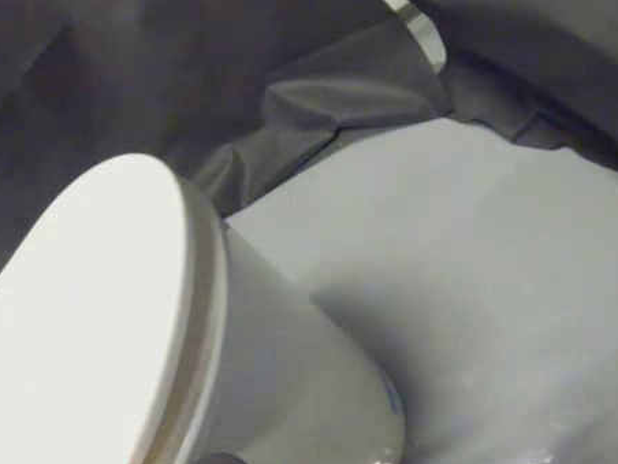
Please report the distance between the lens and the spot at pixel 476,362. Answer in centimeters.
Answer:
43.0 cm
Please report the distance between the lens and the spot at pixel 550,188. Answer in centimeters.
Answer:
51.4 cm
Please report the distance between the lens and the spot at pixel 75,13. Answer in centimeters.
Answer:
64.9 cm
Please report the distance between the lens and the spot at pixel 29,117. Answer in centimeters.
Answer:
73.0 cm
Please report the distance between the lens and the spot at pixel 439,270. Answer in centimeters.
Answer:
53.8 cm
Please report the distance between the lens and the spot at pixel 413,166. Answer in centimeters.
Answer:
68.4 cm
